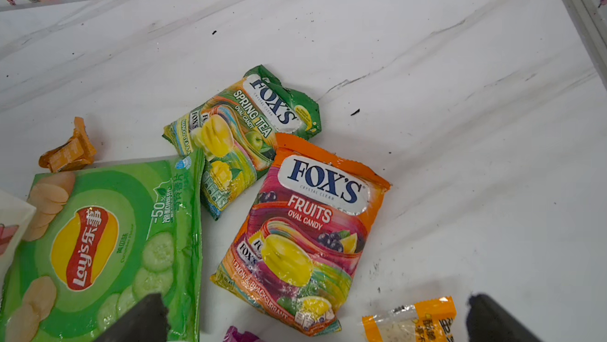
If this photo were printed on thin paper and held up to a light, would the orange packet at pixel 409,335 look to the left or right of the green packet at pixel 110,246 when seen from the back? Left
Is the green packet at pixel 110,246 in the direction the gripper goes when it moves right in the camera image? No
